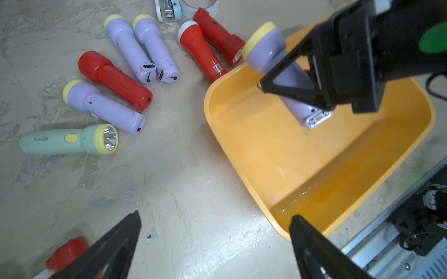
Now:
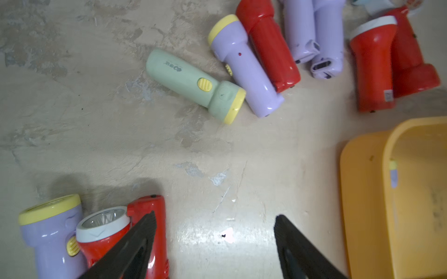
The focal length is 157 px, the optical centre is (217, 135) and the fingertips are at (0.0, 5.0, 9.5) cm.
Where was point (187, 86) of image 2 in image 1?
[59, 146]
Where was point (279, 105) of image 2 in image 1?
[139, 118]
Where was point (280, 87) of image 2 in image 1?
[136, 106]
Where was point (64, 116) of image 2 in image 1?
out of view
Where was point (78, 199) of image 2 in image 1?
out of view
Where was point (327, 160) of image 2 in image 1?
[206, 133]
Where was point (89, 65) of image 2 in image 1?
out of view
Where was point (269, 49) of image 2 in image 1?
[116, 86]
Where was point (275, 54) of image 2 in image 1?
[123, 87]
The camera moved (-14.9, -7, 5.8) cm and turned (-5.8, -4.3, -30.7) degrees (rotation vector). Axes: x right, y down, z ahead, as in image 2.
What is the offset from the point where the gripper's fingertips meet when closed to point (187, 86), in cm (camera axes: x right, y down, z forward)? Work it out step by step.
Match in image 1: (59, 146)
Lens distortion: small
Corrected for the turn = (59, 146) rotated by (5.8, 4.3, 30.7) degrees = (97, 55)
Shift in x = 97 - 187 = -90 px
Pixels from centre = 97 - 217 = -120 px
Depth = (focal length · move right - pixels from centre · move ahead) / shift = (157 · (-14.9) - (-120) · 5.8) / (-90) = (-2339.3 - (-696)) / (-90) = -1643.3 / (-90) = 18.3 cm
Right of the camera ≈ -3.5 cm
Down from the camera ≈ -5.3 cm
From the fingertips = (right, down, depth) - fingertips = (-3.5, -5.3, 18.3) - (0.0, 5.0, 9.5) = (-3.5, -10.3, 8.8) cm
Between the fingers? no
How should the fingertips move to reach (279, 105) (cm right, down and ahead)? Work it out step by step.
Match in image 1: (139, 118)
Lens distortion: small
Corrected for the turn = (139, 118) rotated by (5.8, 4.3, 30.7) degrees = (174, 69)
Shift in x = 174 - 279 = -105 px
Pixels from centre = 174 - 217 = -43 px
Depth = (focal length · move right - pixels from centre · move ahead) / shift = (157 · (-14.9) - (-43) · 5.8) / (-105) = (-2339.3 - (-249.4)) / (-105) = -2089.9 / (-105) = 19.9 cm
Right of the camera ≈ 7.9 cm
Down from the camera ≈ -3.6 cm
From the fingertips = (right, down, depth) - fingertips = (7.9, -3.6, 19.9) - (0.0, 5.0, 9.5) = (7.9, -8.6, 10.4) cm
Between the fingers? no
